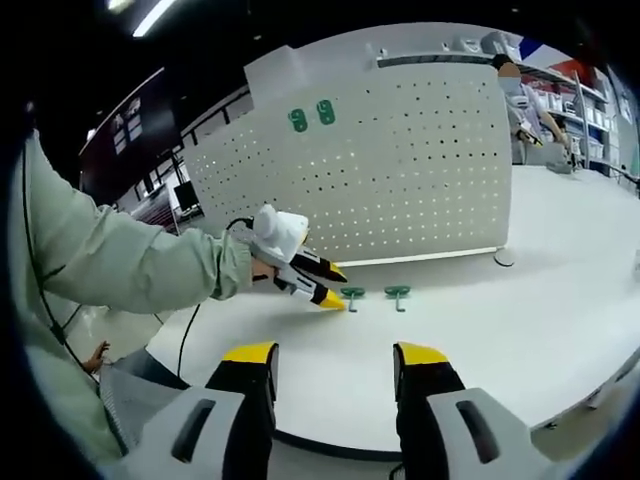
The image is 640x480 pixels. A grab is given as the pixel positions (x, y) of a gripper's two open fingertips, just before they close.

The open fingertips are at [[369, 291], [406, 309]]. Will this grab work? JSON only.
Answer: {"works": false, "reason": "slips"}

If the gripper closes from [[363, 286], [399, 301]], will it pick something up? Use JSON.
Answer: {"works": false, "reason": "slips"}

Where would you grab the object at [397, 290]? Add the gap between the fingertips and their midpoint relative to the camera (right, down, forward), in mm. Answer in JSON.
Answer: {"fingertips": [[376, 287], [416, 301]], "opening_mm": 80, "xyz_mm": [107, 82, 345]}

